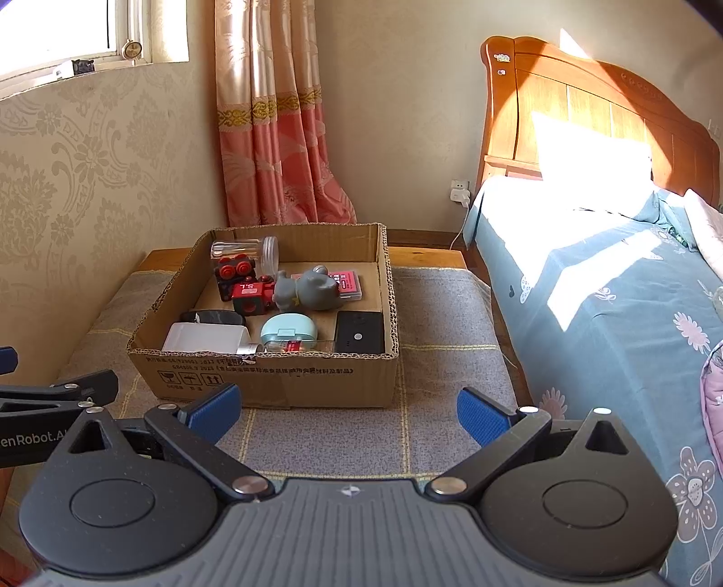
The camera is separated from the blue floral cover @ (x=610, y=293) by 63.0 centimeters.
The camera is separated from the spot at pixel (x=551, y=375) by 71.2 centimeters.
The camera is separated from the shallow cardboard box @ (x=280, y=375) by 27.8 centimeters.
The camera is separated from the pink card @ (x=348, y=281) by 42.8 centimeters.
